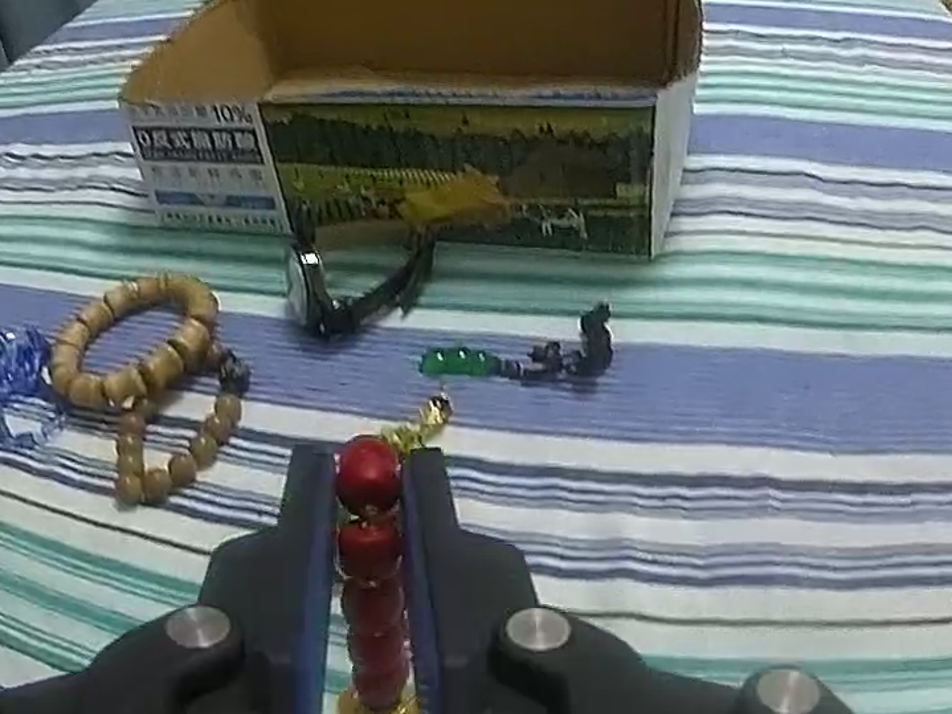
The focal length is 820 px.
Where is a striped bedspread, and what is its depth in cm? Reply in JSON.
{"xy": [903, 433], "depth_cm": 25.3}
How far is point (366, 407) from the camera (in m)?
0.32
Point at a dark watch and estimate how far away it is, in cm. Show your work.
Pixel: (314, 307)
Edges: (287, 292), (432, 261)
Apparent span = sqrt((432 - 287)^2 + (292 - 261)^2) = 148 px
Actual span ≈ 6.8 cm
Distance = focal length * actual span / apparent span = 820 * 6.8 / 148 = 37.7 cm
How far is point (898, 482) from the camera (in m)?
0.24
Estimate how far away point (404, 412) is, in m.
0.31
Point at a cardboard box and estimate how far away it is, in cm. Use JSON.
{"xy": [440, 62], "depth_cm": 54.2}
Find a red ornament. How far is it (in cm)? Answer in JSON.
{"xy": [374, 474], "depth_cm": 11.0}
